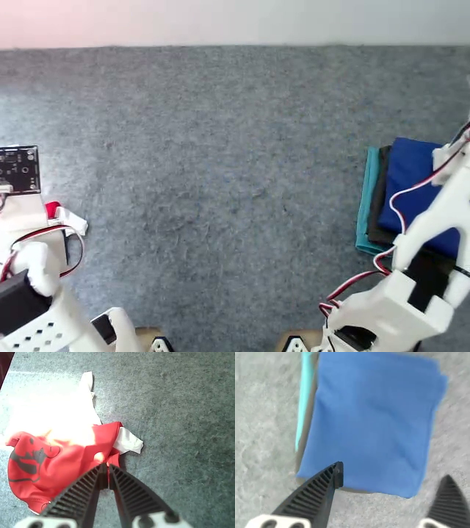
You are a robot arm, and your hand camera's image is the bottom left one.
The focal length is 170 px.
> Guess how far the point at <107, 380> is from the lens.
about 34.1 centimetres
> I'm trying to figure out if the crumpled red shirt at <55, 461> or the white shirt at <55, 407> is closer to the camera. Which?
the crumpled red shirt
> Tell me the distance between the crumpled red shirt at <55, 461> and the white shirt at <55, 407>.
about 15.8 centimetres
> I need to know: is the point at <155, 394> over 20 centimetres from the camera? (Y/N)
Y
